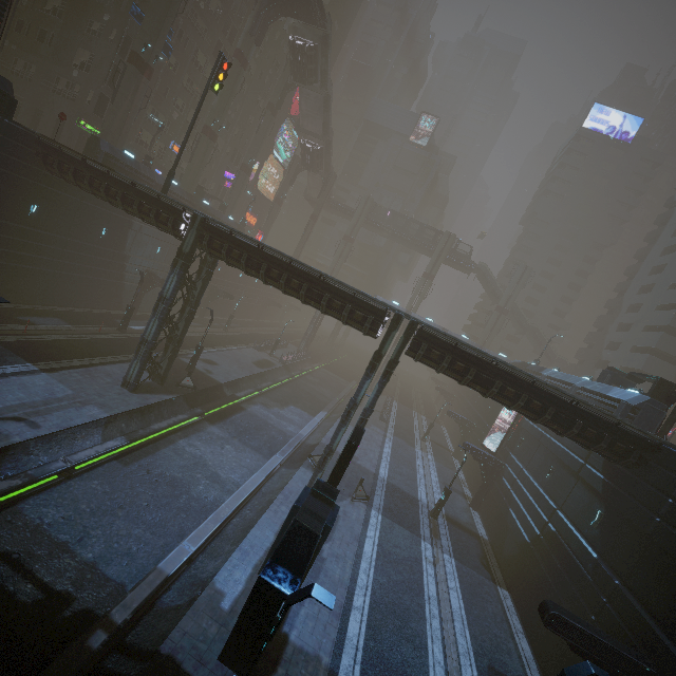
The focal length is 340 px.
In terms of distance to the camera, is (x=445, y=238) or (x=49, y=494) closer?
(x=49, y=494)

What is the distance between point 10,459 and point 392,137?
278 ft

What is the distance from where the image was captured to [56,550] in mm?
12016

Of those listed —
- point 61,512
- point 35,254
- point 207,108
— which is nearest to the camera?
point 61,512

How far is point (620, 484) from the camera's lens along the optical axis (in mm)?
16500

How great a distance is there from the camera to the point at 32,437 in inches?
579

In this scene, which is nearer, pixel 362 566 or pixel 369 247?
pixel 362 566

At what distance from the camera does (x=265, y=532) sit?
15.9 metres

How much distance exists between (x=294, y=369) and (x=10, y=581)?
37.8 meters

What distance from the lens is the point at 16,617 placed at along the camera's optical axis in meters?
9.86

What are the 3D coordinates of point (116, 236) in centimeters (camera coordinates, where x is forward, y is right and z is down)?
(3061, -2004, -923)

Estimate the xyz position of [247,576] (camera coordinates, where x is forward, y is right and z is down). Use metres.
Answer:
(13.32, -3.56, 9.39)

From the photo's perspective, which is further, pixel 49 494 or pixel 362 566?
pixel 362 566

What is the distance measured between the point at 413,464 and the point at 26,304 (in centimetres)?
3554

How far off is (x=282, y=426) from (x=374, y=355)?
1508 centimetres

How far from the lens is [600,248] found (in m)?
68.9

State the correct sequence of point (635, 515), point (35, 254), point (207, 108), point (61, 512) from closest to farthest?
point (61, 512), point (635, 515), point (35, 254), point (207, 108)

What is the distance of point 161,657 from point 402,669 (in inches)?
345

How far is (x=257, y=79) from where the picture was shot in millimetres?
51312

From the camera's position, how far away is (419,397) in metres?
69.9

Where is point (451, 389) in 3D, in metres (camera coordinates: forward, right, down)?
(65.00, 21.84, 9.85)

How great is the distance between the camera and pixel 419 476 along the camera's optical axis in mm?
30766

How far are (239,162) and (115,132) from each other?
27.1 m
